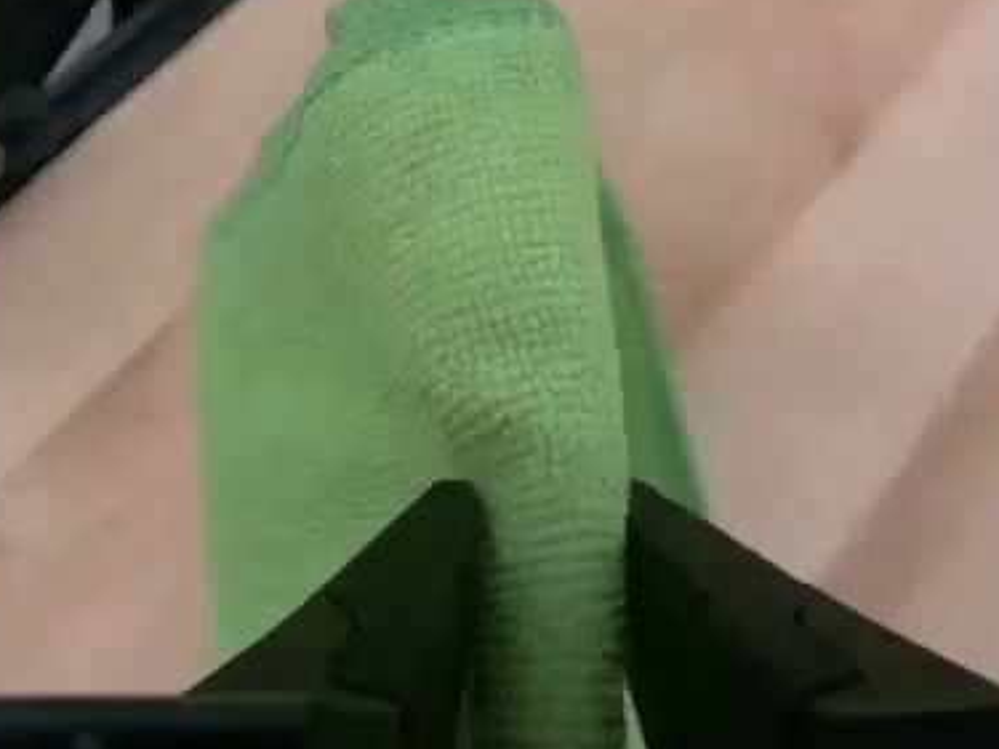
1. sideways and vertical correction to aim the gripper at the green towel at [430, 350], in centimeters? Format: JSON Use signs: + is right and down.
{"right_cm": -1.5, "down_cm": -2.1}
